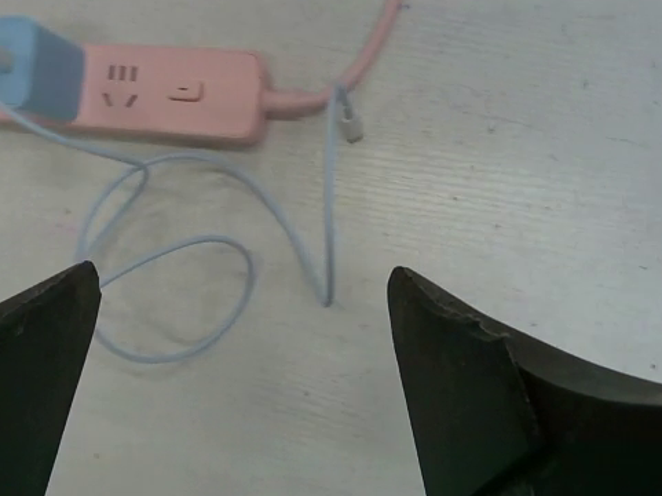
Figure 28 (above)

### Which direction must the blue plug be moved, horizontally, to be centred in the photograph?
right

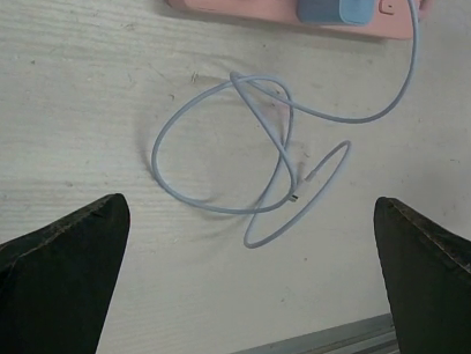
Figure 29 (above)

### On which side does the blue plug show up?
right

